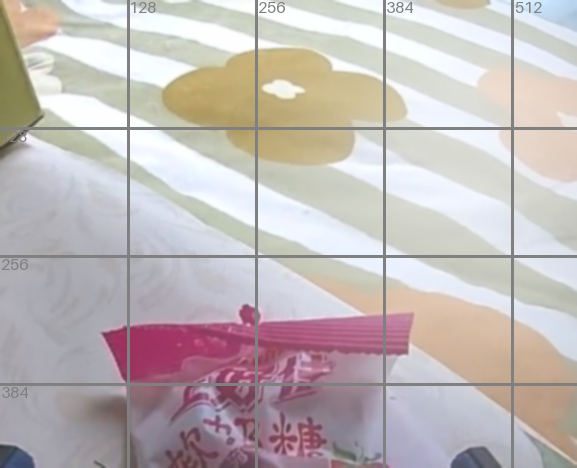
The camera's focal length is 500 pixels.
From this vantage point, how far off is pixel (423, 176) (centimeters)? about 51.4 centimeters
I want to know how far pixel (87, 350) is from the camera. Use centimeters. about 16.8 centimeters
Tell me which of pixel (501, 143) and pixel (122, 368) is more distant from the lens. pixel (501, 143)
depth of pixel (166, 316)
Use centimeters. about 17.9 centimeters
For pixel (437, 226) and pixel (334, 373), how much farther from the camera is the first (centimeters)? about 32.8 centimeters
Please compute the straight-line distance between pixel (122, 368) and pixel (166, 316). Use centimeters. about 3.1 centimeters
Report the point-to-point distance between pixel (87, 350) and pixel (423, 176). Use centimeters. about 42.3 centimeters
